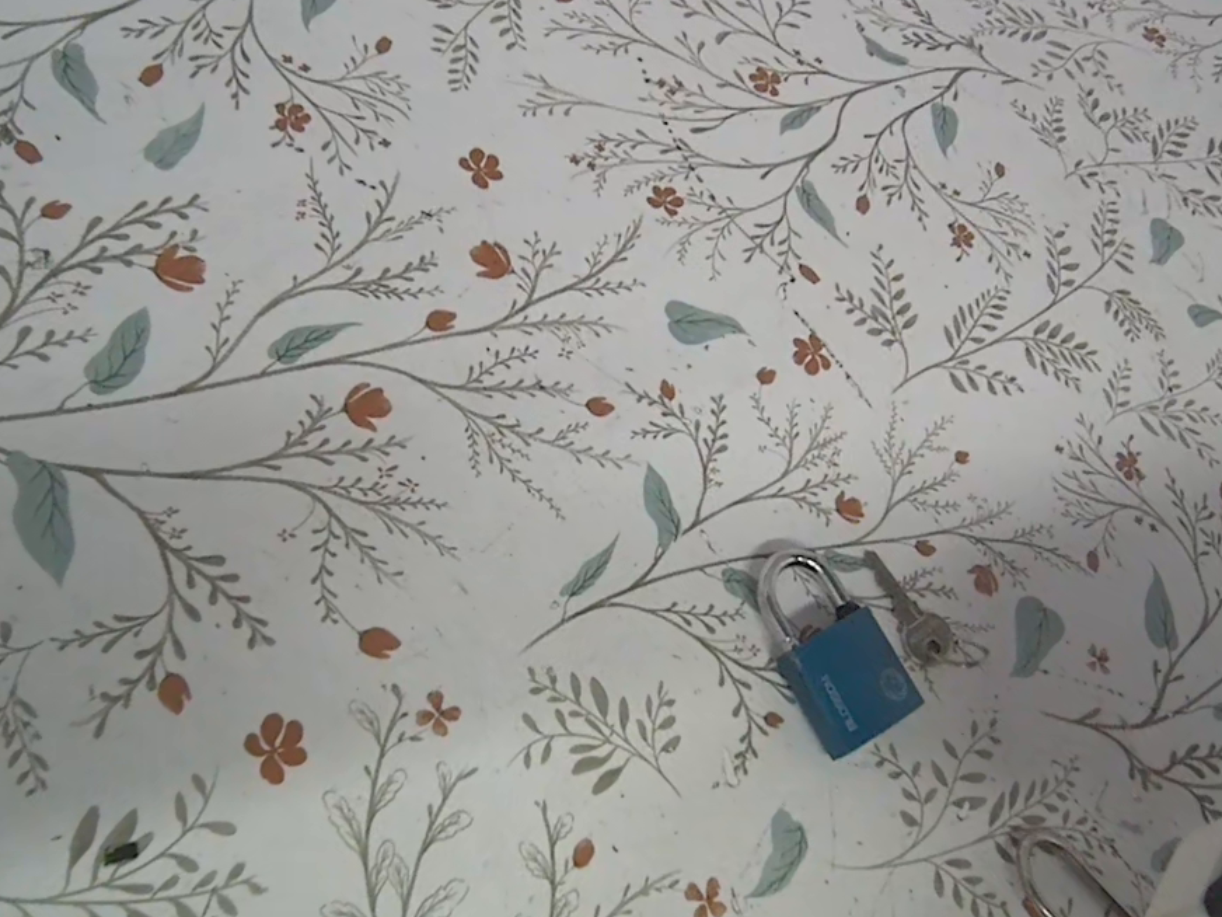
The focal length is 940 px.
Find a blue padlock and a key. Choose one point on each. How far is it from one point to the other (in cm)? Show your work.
Blue padlock: at (851, 686), depth ≈ 29.6 cm
Key: at (927, 633), depth ≈ 32.8 cm
Difference across the image ≈ 3.9 cm
Depth difference = 32.8 - 29.6 = 3.2 cm
Total distance = sqrt(difference across the image^2 + depth difference^2) = sqrt(3.9^2 + 3.2^2) = 5.0 cm
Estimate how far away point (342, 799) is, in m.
0.259
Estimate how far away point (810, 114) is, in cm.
41.6
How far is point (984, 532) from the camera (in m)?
0.352
